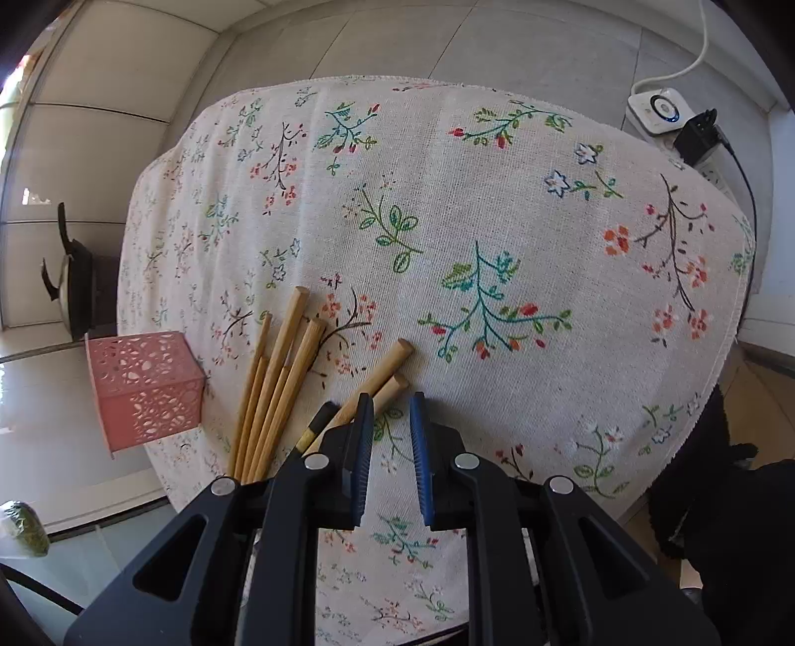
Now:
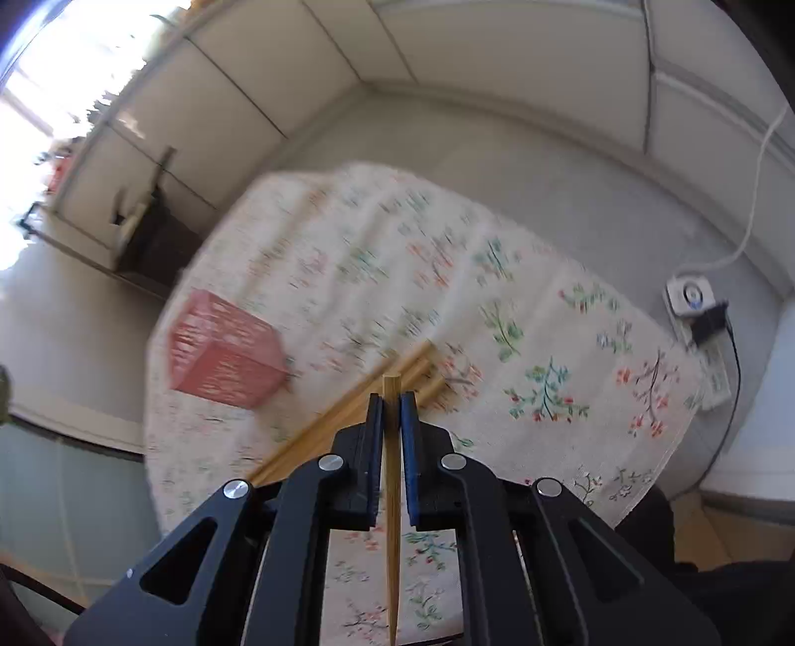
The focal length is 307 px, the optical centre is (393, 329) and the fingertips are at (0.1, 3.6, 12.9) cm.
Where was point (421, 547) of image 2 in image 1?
[395, 547]
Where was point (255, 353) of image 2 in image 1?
[173, 370]
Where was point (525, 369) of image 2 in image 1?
[439, 275]
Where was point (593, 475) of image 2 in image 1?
[604, 428]
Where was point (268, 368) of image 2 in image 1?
[184, 382]
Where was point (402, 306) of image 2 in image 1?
[259, 251]
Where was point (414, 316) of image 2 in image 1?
[275, 256]
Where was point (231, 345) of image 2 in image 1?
[135, 382]
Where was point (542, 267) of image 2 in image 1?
[415, 107]
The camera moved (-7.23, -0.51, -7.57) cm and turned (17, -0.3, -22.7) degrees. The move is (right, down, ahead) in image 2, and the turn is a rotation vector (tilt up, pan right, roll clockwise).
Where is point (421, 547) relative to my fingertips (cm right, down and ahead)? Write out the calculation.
In image 1: (395, 547)
Lens distortion: too large to triangulate
Depth by eye ≈ 17.5 cm
Right of the camera ≈ 2.0 cm
Down from the camera ≈ 15.3 cm
From the fingertips = (right, down, depth) − fingertips = (2.0, 15.3, 17.5) − (0.1, 3.6, 12.9) = (1.9, 11.7, 4.6) cm
Would the fingertips close on that exact spot? no
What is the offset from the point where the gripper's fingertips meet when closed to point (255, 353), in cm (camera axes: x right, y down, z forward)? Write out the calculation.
In image 1: (173, 370)
Lens distortion: too large to triangulate
Depth by eye ≈ 25.4 cm
Right of the camera ≈ -12.3 cm
Down from the camera ≈ 2.1 cm
From the fingertips = (right, down, depth) − fingertips = (-12.3, 2.1, 25.4) − (0.1, 3.6, 12.9) = (-12.4, -1.5, 12.5) cm
Would the fingertips close on that exact spot? no
